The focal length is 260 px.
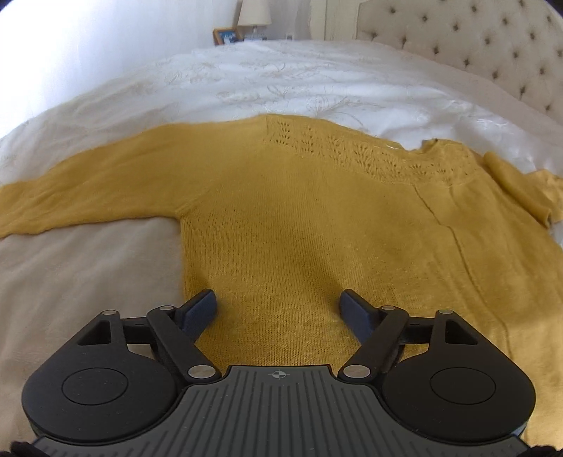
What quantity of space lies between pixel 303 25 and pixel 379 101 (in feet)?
4.376

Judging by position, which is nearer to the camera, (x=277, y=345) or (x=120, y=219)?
(x=277, y=345)

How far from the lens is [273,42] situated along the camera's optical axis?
0.715 m

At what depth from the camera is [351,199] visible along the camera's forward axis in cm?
20.3

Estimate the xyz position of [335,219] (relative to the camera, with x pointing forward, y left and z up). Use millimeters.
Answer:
(188, -41, 12)

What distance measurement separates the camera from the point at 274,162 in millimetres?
231

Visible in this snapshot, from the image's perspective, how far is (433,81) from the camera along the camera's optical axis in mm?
584

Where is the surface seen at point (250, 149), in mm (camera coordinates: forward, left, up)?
(245, 28, 84)

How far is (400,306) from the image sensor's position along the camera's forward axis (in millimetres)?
139

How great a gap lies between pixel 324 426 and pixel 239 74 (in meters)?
0.550

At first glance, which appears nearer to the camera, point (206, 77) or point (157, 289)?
point (157, 289)

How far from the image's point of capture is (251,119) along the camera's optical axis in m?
0.296

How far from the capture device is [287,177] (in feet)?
0.710

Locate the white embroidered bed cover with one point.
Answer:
[281,81]

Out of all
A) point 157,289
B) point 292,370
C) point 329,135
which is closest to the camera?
point 292,370

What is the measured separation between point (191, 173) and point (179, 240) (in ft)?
0.244

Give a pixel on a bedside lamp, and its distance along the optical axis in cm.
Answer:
(253, 13), 115.0 cm

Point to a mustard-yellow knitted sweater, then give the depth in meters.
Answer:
[299, 218], 0.186 meters

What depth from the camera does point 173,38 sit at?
1071 mm

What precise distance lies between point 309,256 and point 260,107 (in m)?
0.245
